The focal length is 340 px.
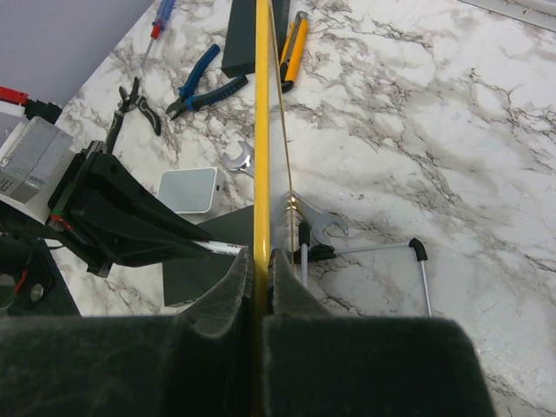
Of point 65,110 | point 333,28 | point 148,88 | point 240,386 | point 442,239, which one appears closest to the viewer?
point 240,386

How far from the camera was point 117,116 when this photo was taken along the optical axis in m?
0.636

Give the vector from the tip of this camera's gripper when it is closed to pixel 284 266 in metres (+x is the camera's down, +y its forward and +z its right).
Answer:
(-0.001, -0.032, 0.007)

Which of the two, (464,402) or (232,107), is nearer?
(464,402)

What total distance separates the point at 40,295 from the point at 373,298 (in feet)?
1.816

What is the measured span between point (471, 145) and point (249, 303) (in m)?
0.388

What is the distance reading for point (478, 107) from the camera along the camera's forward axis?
1.299 ft

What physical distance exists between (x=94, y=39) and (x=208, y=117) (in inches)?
15.61

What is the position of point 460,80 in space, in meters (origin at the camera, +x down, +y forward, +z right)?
(-0.160, 0.414, 0.221)

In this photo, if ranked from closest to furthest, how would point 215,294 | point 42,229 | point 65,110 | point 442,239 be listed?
1. point 215,294
2. point 42,229
3. point 442,239
4. point 65,110

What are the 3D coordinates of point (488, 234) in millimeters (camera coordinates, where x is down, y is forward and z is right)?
(25, 352, 217)

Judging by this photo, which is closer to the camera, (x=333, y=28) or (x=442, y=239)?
(x=442, y=239)

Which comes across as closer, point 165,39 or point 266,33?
point 266,33

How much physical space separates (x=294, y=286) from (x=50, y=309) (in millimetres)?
621

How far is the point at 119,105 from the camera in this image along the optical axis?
64.8 centimetres

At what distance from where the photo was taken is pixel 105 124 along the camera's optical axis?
2.163 feet

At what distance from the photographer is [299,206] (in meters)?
0.442

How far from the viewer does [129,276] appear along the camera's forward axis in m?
0.521

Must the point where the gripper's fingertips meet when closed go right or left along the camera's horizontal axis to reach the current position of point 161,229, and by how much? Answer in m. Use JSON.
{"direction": "left", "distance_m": 0.097}

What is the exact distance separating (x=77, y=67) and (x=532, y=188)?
2.820 feet

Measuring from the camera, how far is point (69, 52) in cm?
71.2

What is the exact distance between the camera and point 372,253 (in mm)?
391

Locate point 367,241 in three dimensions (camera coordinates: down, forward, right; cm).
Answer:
(3.6, 39.8, 10.2)

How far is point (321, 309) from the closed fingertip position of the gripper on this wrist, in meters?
0.069

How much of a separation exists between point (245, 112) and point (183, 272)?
0.846 feet

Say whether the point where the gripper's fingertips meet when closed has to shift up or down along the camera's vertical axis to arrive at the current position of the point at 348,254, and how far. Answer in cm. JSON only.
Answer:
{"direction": "down", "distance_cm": 3.2}

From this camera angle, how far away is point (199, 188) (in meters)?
0.491
